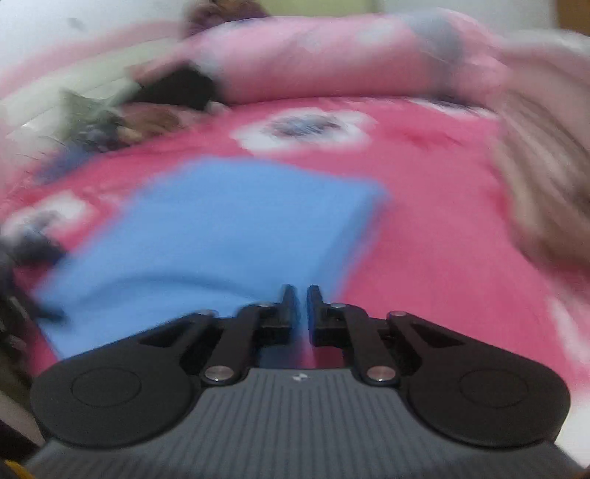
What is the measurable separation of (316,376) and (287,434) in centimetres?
1.7

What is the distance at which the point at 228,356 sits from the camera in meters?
0.06

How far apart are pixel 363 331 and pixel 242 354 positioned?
0.04m

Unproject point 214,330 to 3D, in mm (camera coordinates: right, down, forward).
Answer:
(-27, 29, 80)

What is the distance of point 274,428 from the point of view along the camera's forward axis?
4.3 centimetres

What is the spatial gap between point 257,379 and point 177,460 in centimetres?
2.7

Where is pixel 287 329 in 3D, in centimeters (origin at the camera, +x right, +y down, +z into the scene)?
(-0.4, 3.0, 8.7)

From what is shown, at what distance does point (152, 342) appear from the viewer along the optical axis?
0.217 feet

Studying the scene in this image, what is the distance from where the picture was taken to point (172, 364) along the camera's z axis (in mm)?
54

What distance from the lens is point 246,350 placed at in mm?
65

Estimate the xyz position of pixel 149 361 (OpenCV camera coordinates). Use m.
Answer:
(-0.036, 0.030, 0.054)

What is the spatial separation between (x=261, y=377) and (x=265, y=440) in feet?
0.05

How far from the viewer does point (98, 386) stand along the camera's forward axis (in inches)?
1.64

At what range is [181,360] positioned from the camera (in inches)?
2.28

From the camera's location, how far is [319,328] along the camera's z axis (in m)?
0.09

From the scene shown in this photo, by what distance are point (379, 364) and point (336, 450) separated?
2.5 centimetres

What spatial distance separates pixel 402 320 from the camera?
0.08m
